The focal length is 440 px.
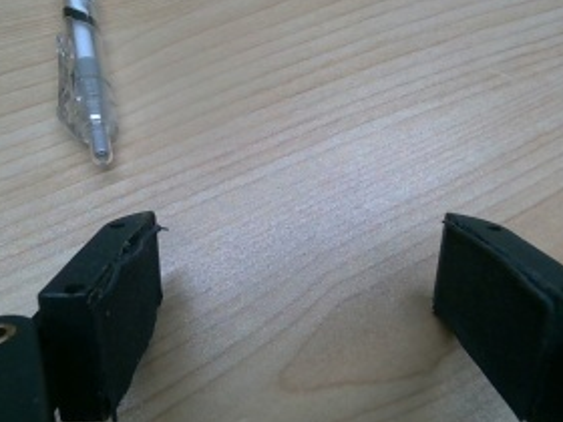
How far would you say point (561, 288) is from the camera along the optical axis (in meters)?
0.065

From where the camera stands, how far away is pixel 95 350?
0.204 feet

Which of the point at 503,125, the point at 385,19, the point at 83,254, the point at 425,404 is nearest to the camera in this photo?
the point at 83,254

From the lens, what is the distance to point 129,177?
121 millimetres

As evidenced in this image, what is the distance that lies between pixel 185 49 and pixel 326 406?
12.1 centimetres

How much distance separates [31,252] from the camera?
0.355 feet

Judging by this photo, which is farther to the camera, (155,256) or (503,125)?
(503,125)

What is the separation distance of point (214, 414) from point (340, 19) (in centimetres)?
13.8

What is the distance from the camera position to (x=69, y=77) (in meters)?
0.133

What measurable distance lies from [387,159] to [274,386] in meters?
0.071

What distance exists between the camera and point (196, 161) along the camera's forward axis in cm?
12.5

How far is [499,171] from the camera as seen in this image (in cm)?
12.9

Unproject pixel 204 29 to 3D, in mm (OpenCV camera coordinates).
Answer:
(-28, -65, 156)

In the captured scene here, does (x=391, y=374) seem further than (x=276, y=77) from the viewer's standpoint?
No

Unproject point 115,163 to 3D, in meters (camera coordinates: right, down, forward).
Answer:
(-0.048, -0.014, 0.124)

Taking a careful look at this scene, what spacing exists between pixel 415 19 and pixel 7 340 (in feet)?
0.534

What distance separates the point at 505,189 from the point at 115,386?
4.40 inches

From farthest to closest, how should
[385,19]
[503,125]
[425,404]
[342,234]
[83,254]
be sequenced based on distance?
[385,19] → [503,125] → [342,234] → [425,404] → [83,254]

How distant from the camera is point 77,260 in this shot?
0.070 metres

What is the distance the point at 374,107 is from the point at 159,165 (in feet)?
0.226

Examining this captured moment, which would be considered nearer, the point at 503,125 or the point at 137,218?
the point at 137,218

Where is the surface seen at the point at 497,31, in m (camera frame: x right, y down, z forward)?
(0.077, -0.065, 0.161)

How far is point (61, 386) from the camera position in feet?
0.209
